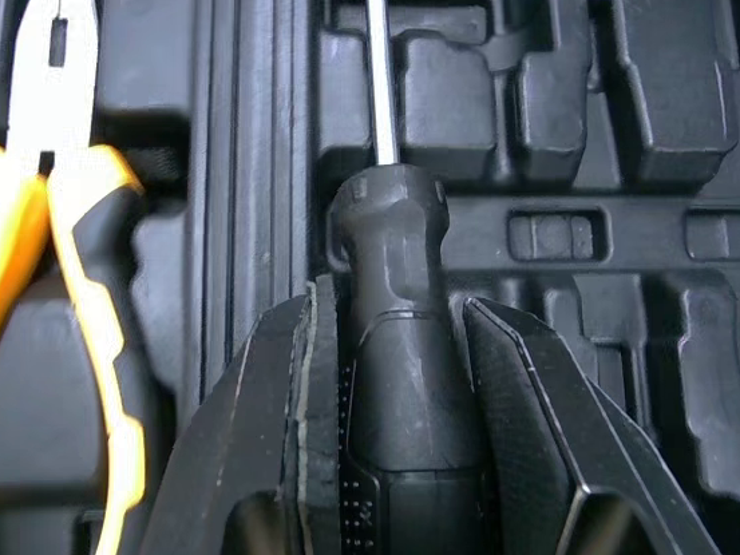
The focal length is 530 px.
1. From this vantage point, how far off is the screwdriver at (388, 242)?
A) 185 mm B) 385 mm C) 89 mm D) 43 mm
C
2. Find the depth of point (75, 34).
A) 118 mm B) 255 mm C) 25 mm D) 54 mm
A
3. What distance separates point (146, 447) from the screwdriver at (388, 242)?
A) 107 mm B) 59 mm
B
